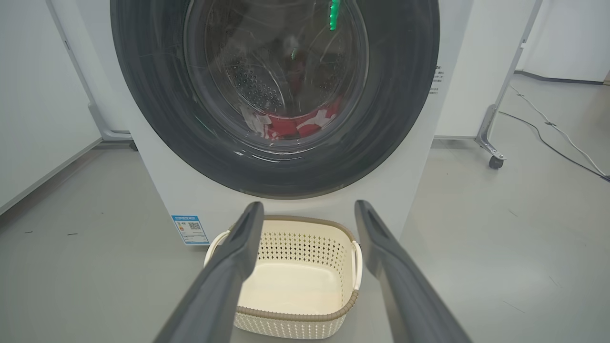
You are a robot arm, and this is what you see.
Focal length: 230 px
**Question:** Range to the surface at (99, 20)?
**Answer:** The surface at (99, 20) sits about 0.305 meters away.

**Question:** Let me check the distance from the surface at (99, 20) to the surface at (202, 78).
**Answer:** 0.152 meters

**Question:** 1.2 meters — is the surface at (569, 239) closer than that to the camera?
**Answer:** Yes.

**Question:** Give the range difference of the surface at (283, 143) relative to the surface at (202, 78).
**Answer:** 0.061 meters.

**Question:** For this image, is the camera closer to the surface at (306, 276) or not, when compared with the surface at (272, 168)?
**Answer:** No.

